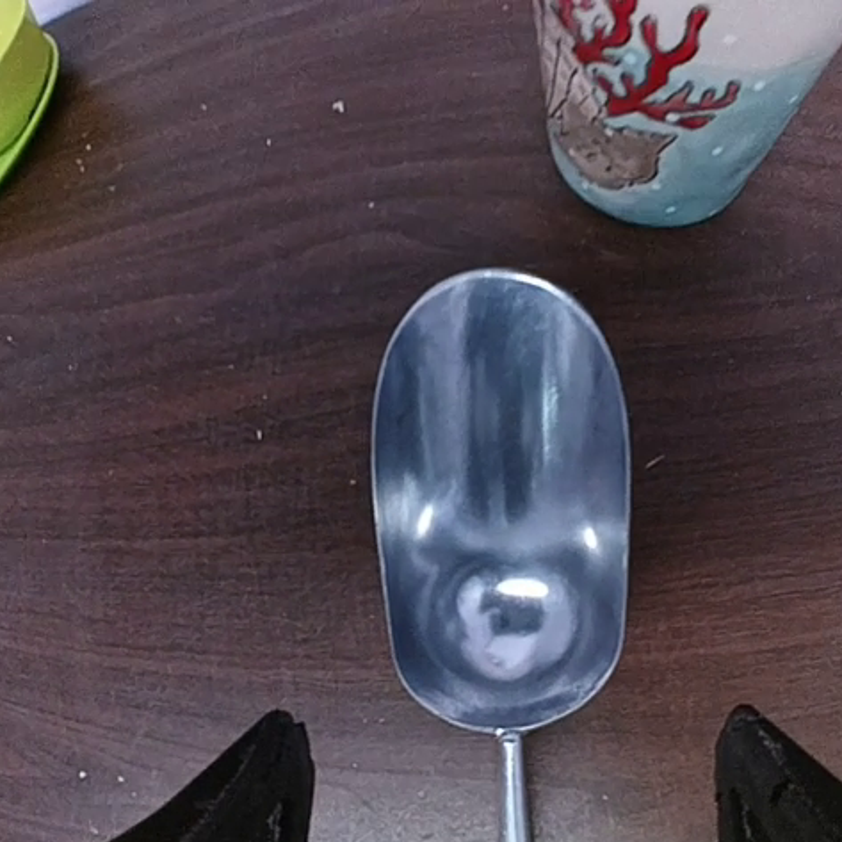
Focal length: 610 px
**Question:** to get to the metal scoop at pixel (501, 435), which way does the gripper go and how far on each axis
(in meters)
**Answer:** left 0.002; up 0.029; forward 0.064

